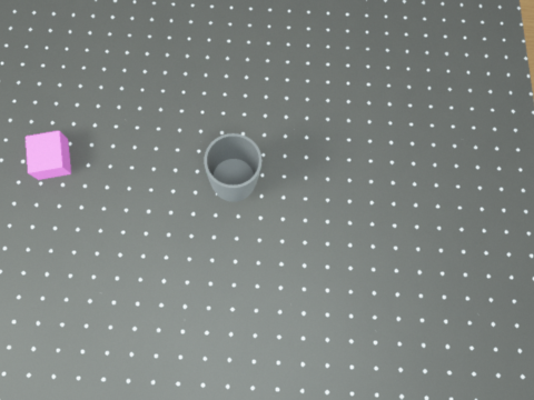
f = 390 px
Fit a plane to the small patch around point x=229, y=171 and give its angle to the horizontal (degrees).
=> 0°
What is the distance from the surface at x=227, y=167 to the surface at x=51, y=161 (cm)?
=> 15.7cm
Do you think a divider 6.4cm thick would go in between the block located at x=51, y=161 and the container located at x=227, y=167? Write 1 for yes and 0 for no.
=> 1
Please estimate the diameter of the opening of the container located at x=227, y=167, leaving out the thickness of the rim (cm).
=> 4.2cm
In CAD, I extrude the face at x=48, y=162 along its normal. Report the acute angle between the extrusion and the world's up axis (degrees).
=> 1°
